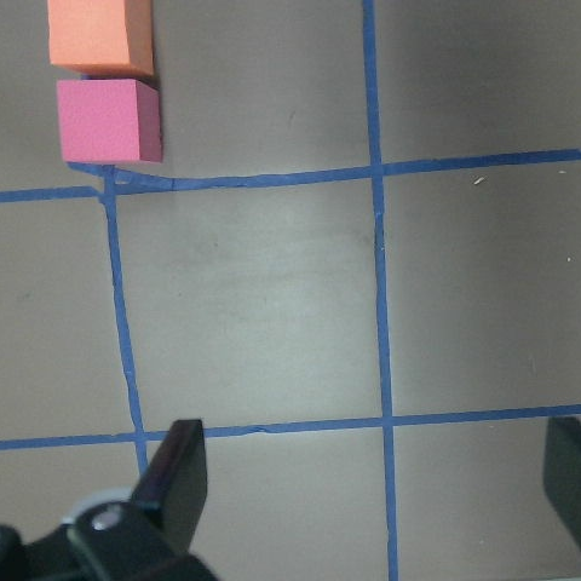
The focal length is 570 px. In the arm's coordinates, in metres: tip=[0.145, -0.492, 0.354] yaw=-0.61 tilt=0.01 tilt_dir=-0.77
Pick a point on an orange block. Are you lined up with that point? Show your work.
Orange block: pixel (99, 36)
Going straight down, the gripper lands at: (350, 249)
Gap right in the image ≈ -0.183 m
Gap up in the image ≈ 0.170 m
Image right, in the arm's axes = (cos(yaw), sin(yaw)) = (cos(-0.61), sin(-0.61)) = (0.820, -0.573)
Image up, in the arm's axes = (-sin(yaw), cos(yaw)) = (0.573, 0.820)
Move = gap right * image right + gap up * image up = -0.183 * (0.820, -0.573) + 0.170 * (0.573, 0.820) = (-0.053, 0.244) m
Goal = tip + move = (0.145, -0.492) + (-0.053, 0.244) = (0.092, -0.248) m
Length of the move = sqrt((-0.053)^2 + 0.244^2) = 0.250 m
Lined up (within 0.02 m)? 0.250 >= 0.02, so no
